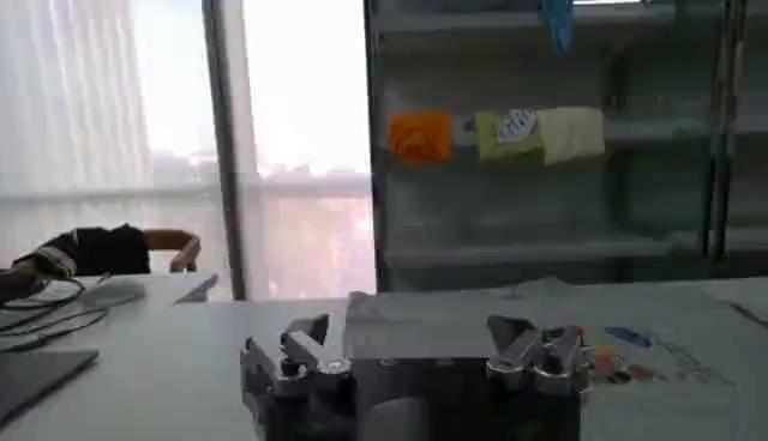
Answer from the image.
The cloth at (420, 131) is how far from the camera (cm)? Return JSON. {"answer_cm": 116.7}
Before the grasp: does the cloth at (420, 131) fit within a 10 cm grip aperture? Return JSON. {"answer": false}
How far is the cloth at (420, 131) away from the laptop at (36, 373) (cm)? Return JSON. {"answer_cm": 98.2}
